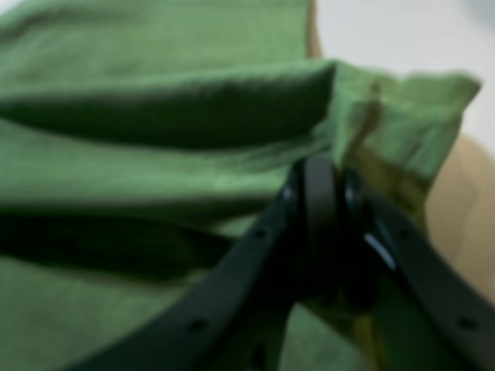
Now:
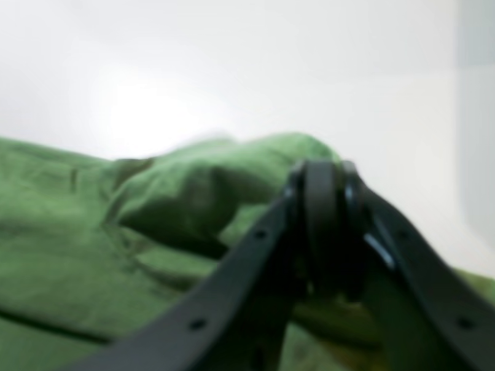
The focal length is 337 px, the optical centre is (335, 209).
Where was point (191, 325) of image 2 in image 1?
on the gripper
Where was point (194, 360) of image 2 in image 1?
on the gripper
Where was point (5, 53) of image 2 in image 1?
out of view
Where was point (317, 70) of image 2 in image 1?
out of view
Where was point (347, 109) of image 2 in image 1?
out of view
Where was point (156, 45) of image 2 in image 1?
out of view
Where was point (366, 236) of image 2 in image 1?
on the gripper
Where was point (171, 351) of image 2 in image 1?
on the gripper
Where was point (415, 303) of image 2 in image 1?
on the gripper
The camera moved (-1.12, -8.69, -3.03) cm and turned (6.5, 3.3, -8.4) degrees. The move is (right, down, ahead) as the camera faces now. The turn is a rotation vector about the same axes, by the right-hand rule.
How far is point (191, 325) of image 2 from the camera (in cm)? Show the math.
In image 1: it moves with the camera, so can't triangulate
Depth ≈ 5.8 cm
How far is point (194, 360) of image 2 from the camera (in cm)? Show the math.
In image 1: it moves with the camera, so can't triangulate
Depth ≈ 5.0 cm
